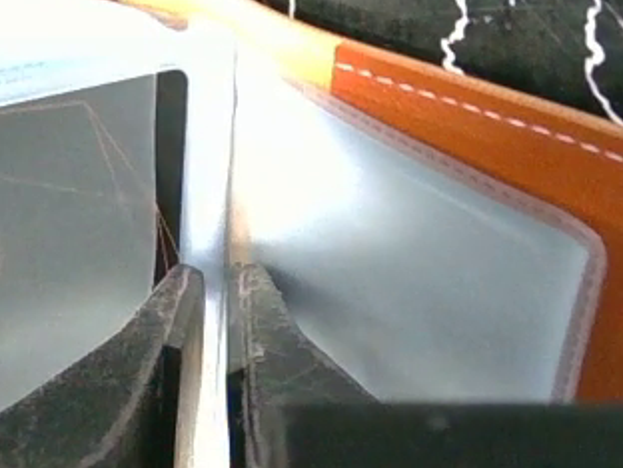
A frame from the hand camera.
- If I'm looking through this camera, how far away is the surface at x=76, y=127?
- About 13.3 centimetres from the camera.
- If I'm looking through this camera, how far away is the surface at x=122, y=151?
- About 13.7 centimetres from the camera.
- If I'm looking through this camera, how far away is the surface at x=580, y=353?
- About 11.0 centimetres from the camera.
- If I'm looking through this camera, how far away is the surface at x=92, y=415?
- About 8.1 centimetres from the camera.
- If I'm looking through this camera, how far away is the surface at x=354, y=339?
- About 13.2 centimetres from the camera.
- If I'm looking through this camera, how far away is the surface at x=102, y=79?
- About 12.9 centimetres from the camera.
